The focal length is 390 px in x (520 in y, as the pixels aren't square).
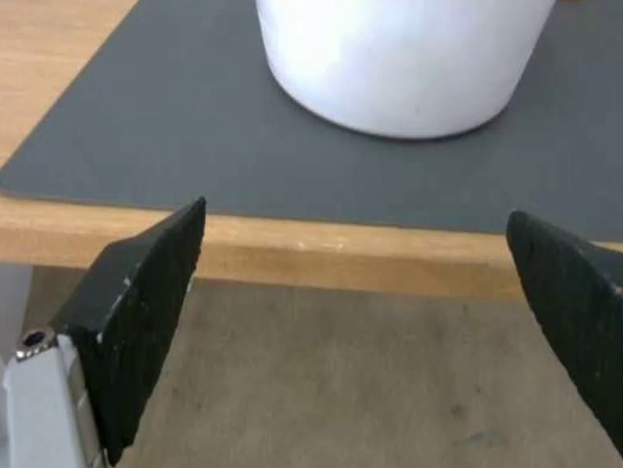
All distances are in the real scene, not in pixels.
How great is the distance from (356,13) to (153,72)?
163mm

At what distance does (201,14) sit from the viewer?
33.7cm

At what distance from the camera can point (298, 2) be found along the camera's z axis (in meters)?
0.21

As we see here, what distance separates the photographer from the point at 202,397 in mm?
912

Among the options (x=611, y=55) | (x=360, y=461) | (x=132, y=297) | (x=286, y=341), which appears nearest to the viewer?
(x=132, y=297)

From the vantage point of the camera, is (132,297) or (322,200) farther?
(322,200)

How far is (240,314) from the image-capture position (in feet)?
3.45

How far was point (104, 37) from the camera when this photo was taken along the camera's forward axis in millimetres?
315

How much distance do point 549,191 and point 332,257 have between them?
129mm

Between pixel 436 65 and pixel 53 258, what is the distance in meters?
0.21

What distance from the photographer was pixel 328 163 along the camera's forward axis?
0.23 meters

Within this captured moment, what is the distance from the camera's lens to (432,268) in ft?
0.64

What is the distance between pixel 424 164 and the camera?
228 mm

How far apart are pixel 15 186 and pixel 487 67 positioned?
258 millimetres

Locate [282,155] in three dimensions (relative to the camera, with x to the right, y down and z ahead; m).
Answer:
(-0.017, -0.034, 0.230)

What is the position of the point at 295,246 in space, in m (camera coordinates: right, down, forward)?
(-0.008, 0.005, 0.196)

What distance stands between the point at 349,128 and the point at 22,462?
0.674 ft

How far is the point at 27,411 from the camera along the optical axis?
0.07 metres

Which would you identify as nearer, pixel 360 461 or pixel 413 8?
pixel 413 8

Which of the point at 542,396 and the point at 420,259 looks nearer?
the point at 420,259

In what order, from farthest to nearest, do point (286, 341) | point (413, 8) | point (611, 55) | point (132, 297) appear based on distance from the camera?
1. point (286, 341)
2. point (611, 55)
3. point (413, 8)
4. point (132, 297)

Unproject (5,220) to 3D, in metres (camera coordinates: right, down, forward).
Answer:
(-0.156, -0.005, 0.203)

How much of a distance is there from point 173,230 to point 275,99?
0.555 ft
